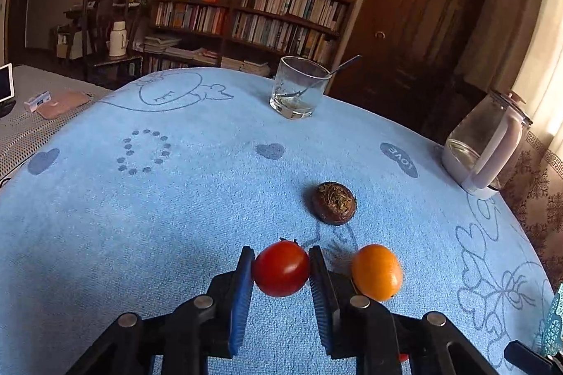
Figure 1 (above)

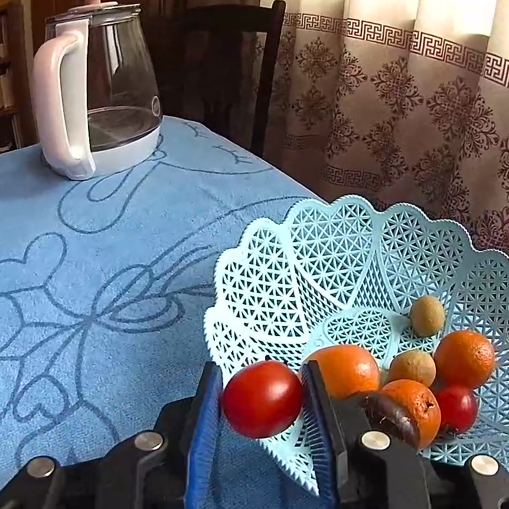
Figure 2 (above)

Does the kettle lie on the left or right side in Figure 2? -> Left.
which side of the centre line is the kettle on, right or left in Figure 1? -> Left.
